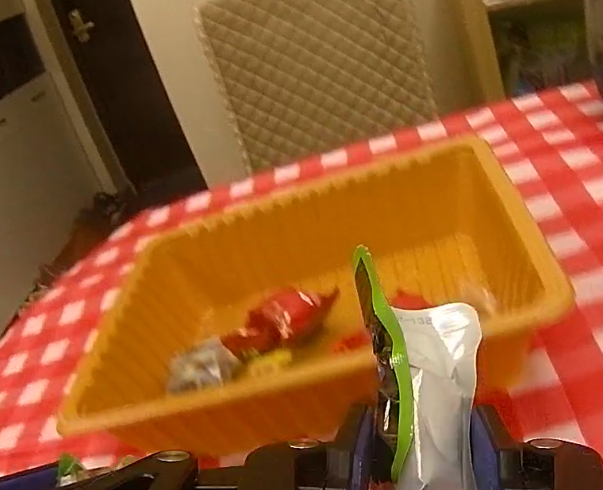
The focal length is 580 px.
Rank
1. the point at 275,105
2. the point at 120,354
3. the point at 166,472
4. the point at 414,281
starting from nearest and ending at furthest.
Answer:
the point at 166,472
the point at 120,354
the point at 414,281
the point at 275,105

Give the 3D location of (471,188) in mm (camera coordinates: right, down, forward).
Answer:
(120, -41, 408)

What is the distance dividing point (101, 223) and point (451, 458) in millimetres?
3114

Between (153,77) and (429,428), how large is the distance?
3.263 meters

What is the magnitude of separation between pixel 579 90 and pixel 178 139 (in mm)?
2925

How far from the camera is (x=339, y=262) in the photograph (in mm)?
450

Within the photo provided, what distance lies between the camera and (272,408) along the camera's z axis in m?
0.294

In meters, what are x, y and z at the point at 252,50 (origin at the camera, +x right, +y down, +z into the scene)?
(-0.111, -0.400, 1.182)

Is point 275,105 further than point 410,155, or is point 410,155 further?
point 275,105

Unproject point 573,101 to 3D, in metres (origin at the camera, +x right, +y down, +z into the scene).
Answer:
(0.284, -0.158, 0.573)

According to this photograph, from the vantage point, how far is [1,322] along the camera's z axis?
2.321m

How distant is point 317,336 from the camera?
1.281 feet

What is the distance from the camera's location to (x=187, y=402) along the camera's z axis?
0.905 feet

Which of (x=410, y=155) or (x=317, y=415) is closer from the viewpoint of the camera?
(x=317, y=415)

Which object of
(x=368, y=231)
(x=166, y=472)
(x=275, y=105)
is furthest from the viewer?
(x=275, y=105)

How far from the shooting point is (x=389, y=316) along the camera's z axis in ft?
0.469

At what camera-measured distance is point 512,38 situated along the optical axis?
4.229 feet

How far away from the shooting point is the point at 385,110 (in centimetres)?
121.3

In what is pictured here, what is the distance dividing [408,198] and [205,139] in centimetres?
119.5

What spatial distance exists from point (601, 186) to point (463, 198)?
0.115 m

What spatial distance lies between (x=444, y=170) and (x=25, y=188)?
2.696 m

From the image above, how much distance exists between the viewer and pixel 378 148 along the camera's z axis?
0.633m

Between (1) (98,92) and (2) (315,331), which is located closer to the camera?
(2) (315,331)
